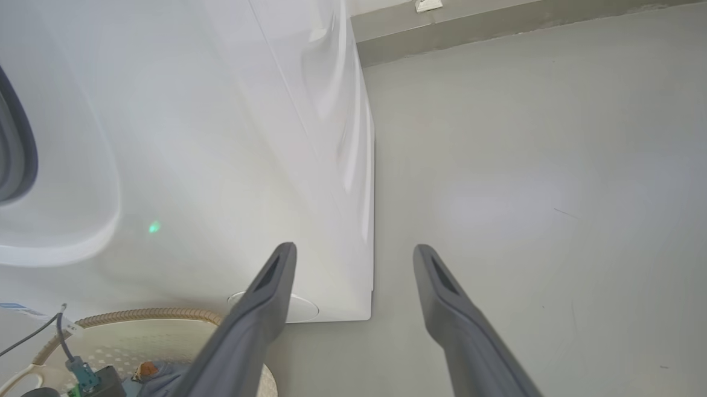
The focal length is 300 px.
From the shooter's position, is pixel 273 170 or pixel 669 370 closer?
pixel 273 170

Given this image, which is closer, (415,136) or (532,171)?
(532,171)

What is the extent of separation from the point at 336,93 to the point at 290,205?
176 mm

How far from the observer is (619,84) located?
546 mm

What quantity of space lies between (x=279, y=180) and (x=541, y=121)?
0.542 meters

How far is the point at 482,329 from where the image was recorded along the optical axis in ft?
0.219

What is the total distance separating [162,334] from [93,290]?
0.097 metres

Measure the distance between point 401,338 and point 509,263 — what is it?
0.548 ft

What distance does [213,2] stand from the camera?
122 millimetres

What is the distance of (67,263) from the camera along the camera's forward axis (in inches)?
11.03

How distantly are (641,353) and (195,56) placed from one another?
1.437ft

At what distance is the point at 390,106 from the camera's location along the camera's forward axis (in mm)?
680

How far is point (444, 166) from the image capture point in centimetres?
52.4

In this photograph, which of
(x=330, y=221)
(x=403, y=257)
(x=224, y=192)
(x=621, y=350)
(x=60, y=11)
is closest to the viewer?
(x=60, y=11)

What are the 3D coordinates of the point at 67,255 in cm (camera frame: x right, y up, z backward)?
(-28.9, -5.8, -27.9)

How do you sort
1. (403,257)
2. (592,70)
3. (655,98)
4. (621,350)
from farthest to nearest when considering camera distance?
(592,70), (655,98), (403,257), (621,350)

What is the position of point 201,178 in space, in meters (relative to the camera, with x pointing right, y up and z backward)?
(-0.091, 0.012, -0.175)

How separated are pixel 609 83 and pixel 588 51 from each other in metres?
0.127

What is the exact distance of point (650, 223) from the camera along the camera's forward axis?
1.186 feet

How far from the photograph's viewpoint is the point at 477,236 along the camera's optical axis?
1.363ft

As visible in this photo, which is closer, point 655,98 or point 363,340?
point 363,340

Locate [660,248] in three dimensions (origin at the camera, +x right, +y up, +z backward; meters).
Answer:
(0.361, -0.059, -0.338)

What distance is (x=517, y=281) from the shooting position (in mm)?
359
